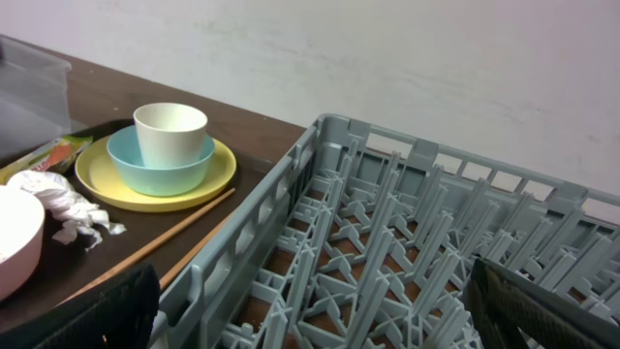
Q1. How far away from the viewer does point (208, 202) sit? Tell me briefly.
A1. Around 37.7 centimeters.

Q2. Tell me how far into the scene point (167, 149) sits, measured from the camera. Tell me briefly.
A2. About 33.6 centimeters from the camera.

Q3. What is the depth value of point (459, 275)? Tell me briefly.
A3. Looks like 34.4 centimeters.

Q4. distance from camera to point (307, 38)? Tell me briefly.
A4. 56.1 centimeters.

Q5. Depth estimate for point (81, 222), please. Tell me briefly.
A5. I'd estimate 29.8 centimeters.

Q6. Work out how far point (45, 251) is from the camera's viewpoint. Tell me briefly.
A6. Somewhere near 27.7 centimeters.

